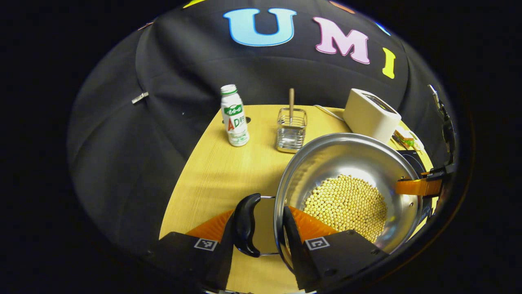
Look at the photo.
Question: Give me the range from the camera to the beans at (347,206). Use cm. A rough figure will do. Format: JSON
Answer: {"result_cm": 16}

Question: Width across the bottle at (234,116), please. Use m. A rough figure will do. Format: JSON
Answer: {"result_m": 0.06}

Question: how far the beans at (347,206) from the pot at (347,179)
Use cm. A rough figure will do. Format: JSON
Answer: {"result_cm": 6}

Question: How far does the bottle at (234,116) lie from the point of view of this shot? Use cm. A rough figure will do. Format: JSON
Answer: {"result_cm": 32}

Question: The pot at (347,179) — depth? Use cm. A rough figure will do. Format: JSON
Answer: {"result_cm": 20}

